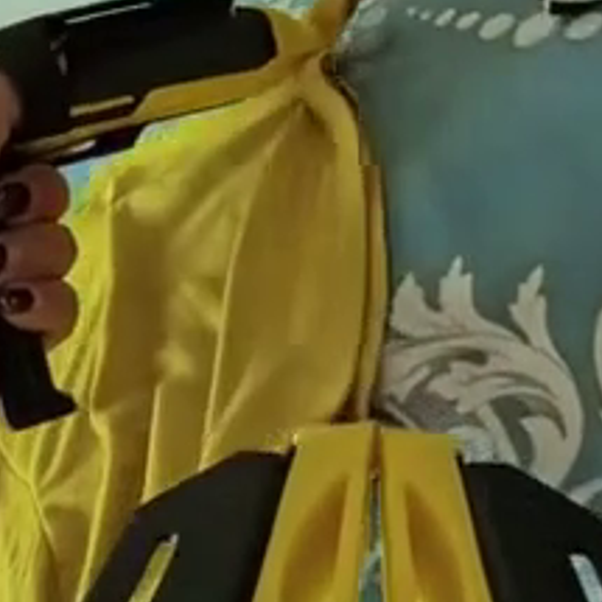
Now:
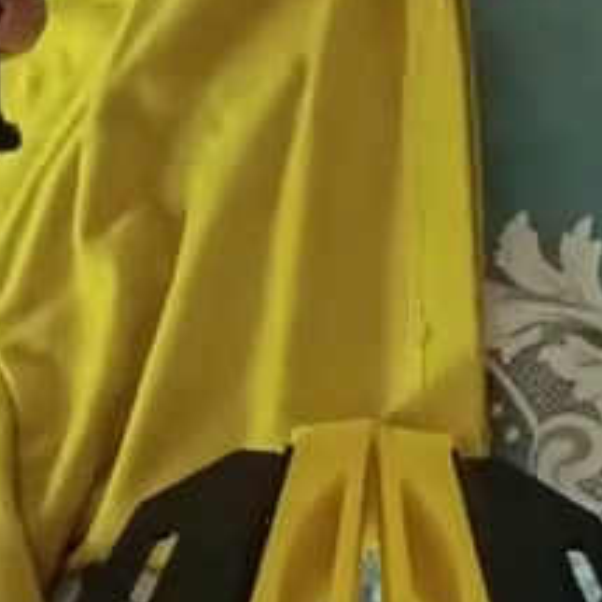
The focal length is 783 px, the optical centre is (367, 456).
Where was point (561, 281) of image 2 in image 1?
[442, 320]
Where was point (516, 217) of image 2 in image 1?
[405, 280]
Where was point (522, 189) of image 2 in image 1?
[408, 256]
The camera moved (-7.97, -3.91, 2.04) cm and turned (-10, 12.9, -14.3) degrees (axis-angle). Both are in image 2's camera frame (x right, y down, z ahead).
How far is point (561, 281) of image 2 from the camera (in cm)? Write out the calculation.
Same point in image 1: (442, 320)
Lens distortion: small
Without the rotation = (442, 320) rotated by (10, -12.9, 14.3) degrees = (316, 176)
Shift in x = 316 - 561 = -245 px
Pixels from centre = 316 - 367 = -51 px
Depth = (focal length * move right - pixels from centre * move ahead) / shift = (783 * (-7.97) - (-51) * 2.04) / (-245) = (-6240.51 - (-104.04)) / (-245) = -6136.47 / (-245) = 25.0 cm
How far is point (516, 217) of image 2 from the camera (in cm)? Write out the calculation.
Same point in image 1: (405, 280)
Lens distortion: too large to triangulate
Depth by eye: about 25.9 cm
